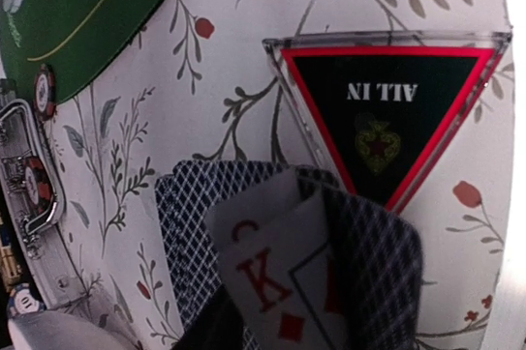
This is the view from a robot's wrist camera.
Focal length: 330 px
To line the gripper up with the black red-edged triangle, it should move 2 centimetres to the right and 6 centimetres up.
